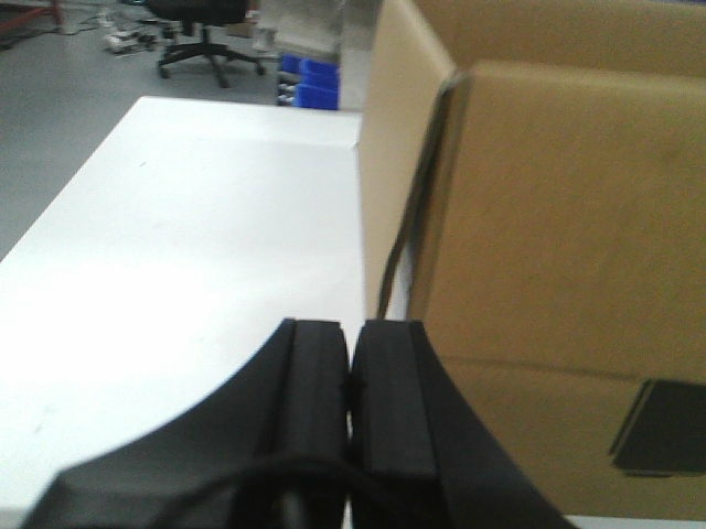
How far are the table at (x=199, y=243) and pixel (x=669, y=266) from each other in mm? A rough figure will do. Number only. 433
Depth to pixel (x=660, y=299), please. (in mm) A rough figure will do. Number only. 207
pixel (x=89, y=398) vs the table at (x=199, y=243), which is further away table at (x=199, y=243)
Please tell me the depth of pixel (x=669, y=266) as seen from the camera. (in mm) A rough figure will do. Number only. 200
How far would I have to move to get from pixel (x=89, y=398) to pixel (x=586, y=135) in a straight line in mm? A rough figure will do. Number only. 354
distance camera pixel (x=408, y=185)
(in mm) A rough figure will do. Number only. 231
